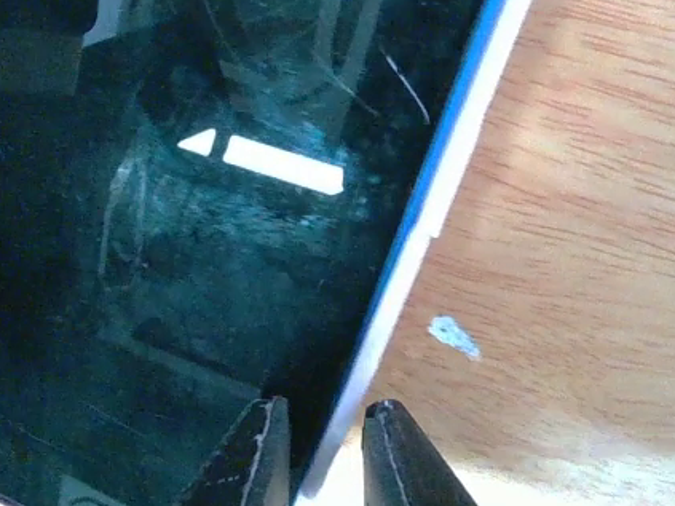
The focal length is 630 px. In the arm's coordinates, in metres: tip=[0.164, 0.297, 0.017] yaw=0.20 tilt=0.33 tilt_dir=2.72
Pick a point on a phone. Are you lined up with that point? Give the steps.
Phone: pixel (233, 40)
Spot straight below the gripper: (326, 433)
Error right in the image ≈ -0.012 m
Error up in the image ≈ 0.057 m
Image right, in the arm's axes = (cos(yaw), sin(yaw)) = (cos(0.20), sin(0.20)) = (0.980, 0.199)
Image up, in the arm's axes = (-sin(yaw), cos(yaw)) = (-0.199, 0.980)
Move = error right × image right + error up × image up = -0.012 × (0.980, 0.199) + 0.057 × (-0.199, 0.980) = (-0.023, 0.053) m
New position = tip + move = (0.164, 0.297) + (-0.023, 0.053) = (0.141, 0.350) m
Length of the move = √((-0.023)² + 0.053²) = 0.058 m
Lined up (within 0.02 m)? 0.058 ≥ 0.02, so no
